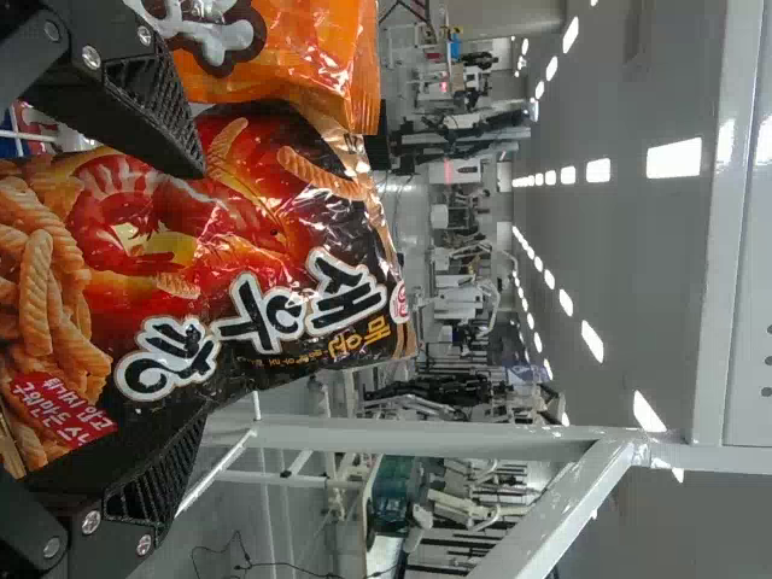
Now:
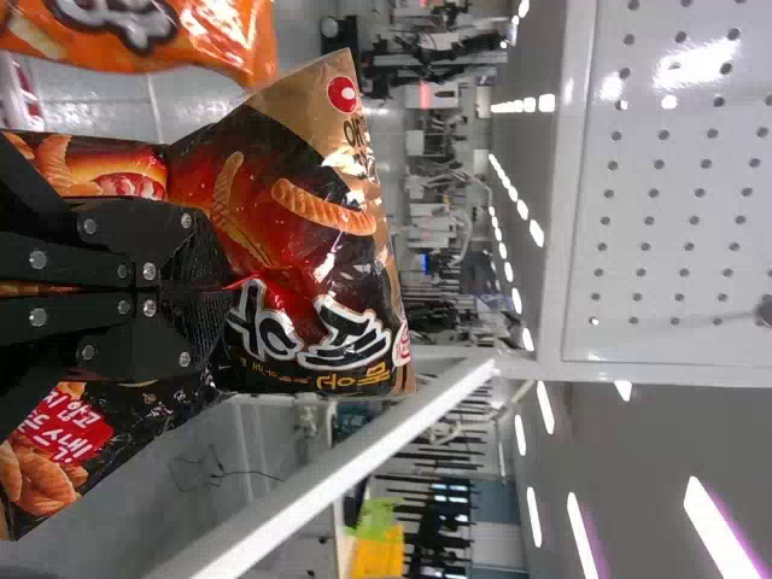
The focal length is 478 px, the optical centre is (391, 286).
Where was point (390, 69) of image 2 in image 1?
[416, 147]
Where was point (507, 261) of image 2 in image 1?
[535, 331]
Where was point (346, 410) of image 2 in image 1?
[382, 493]
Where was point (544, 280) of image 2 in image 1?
[699, 340]
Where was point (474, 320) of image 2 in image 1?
[508, 393]
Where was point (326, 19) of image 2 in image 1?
hidden
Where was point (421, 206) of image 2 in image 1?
[447, 278]
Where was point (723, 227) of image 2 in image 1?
out of view
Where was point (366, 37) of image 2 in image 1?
[393, 120]
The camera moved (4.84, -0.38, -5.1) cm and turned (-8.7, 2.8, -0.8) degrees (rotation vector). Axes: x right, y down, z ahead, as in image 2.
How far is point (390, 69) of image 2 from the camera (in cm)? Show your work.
Match in image 1: (416, 147)
Lens distortion: small
With the camera's turn undone = (416, 147) rotated by (8.7, -2.8, 0.8) degrees = (396, 64)
Shift in x = 396 − 390 = 6 px, too small to triangulate
Depth by eye ≈ 407.4 cm
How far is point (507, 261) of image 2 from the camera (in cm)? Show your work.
Match in image 1: (535, 331)
Lens distortion: small
With the camera's turn undone = (535, 331) rotated by (8.7, -2.8, 0.8) degrees = (509, 260)
Shift in x = 509 − 507 = 2 px, too small to triangulate
Depth by eye ≈ 622.5 cm
